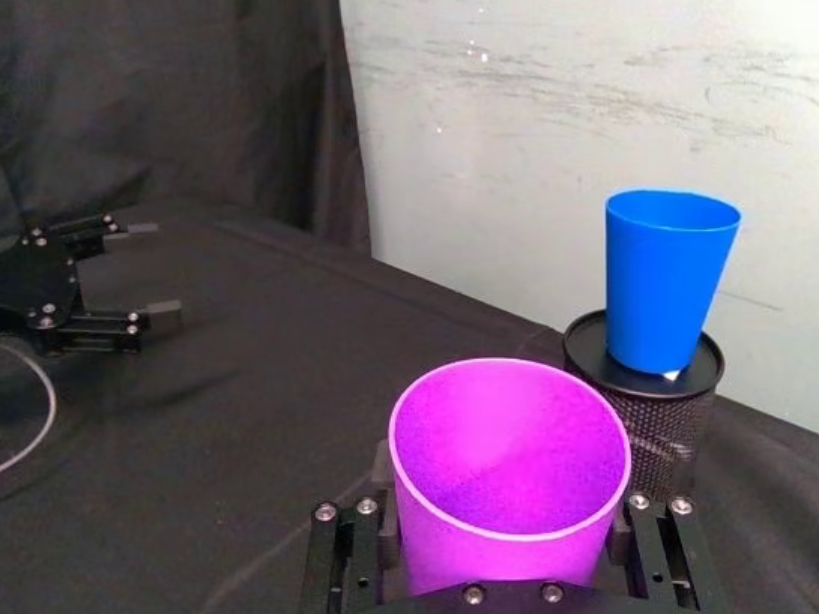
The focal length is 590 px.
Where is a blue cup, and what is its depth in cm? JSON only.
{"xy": [667, 237], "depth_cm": 26.4}
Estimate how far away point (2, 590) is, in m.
0.296
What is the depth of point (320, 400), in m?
0.432
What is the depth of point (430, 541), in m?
0.119
